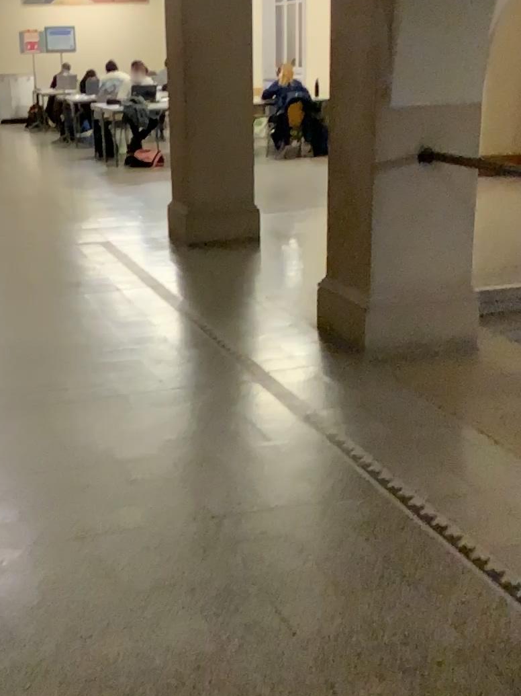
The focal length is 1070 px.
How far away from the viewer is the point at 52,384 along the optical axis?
4.71 m

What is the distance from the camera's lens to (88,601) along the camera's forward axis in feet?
9.47

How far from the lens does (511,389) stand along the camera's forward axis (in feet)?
15.1

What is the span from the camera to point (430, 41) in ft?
16.0

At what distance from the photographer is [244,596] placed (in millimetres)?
2912

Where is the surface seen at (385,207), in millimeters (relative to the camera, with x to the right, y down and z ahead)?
(577, -645, 5052)

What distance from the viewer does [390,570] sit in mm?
3044

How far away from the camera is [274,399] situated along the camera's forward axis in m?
4.51

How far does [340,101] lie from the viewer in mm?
5037

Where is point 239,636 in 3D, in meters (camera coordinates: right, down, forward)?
(-0.05, 0.74, 2.71)

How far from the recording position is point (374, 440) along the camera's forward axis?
4042mm

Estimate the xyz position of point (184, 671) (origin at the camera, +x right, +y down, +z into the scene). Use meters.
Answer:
(-0.19, 0.79, 2.55)
